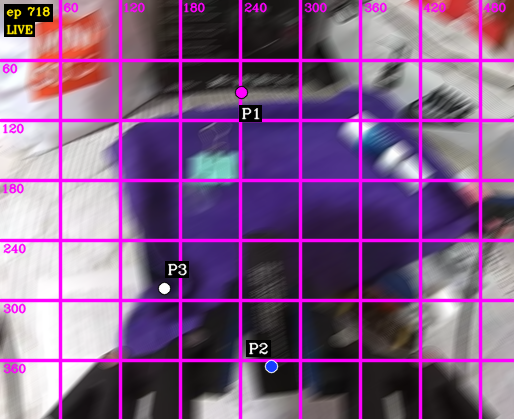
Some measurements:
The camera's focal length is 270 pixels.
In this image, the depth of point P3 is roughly 155 mm.
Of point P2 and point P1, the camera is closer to point P2.
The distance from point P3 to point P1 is 307 mm.
